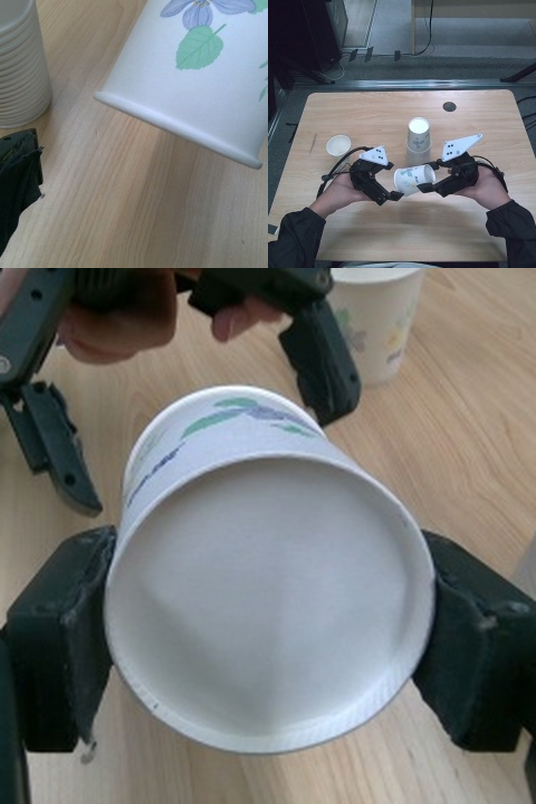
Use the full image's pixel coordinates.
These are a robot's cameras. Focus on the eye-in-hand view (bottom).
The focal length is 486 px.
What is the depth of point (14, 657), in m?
0.070
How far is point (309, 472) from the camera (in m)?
0.073
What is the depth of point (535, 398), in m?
0.304
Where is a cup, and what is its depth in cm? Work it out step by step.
Pixel: (267, 603)
Edges: (138, 700), (358, 468)
Size in pixels = √((358 − 138)² + (700 − 468)²) = 320 px
Actual size ≈ 5.2 cm
Distance from the camera = focal length × actual size / size in pixels = 486 × 5.2 / 320 = 7.9 cm
